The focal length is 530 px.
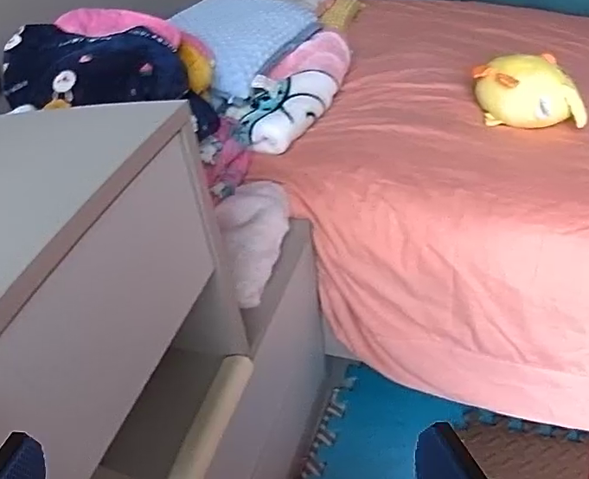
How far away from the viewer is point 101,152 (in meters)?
0.38

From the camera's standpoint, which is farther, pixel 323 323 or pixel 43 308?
pixel 323 323

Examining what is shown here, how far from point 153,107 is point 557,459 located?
921 millimetres

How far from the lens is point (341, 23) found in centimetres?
140.7

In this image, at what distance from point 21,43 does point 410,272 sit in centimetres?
69.1

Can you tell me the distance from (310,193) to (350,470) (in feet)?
1.69

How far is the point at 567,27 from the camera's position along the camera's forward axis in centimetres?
140.0

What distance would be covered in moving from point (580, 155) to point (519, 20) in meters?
0.85

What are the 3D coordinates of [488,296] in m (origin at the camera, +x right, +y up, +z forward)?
(0.300, -0.082, 0.780)

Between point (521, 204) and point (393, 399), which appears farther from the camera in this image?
point (393, 399)

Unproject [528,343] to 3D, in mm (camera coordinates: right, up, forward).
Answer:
(386, -159, 798)

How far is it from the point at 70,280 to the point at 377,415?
83.0 centimetres

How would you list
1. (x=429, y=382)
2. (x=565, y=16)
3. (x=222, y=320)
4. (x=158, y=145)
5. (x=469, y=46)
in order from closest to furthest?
(x=158, y=145) → (x=222, y=320) → (x=429, y=382) → (x=469, y=46) → (x=565, y=16)

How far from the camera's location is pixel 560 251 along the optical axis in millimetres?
704

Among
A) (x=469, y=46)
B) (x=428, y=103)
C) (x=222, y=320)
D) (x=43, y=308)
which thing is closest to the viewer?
(x=43, y=308)

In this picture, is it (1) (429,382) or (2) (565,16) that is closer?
(1) (429,382)

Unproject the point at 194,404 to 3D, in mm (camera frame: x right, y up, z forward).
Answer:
(-111, -185, 572)

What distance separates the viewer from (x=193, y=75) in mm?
760

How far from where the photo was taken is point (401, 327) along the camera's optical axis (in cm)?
87.0

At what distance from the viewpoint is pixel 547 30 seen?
1365 mm

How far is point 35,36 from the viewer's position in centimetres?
69.7

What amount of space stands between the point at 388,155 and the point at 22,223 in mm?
647

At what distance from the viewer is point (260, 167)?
853mm
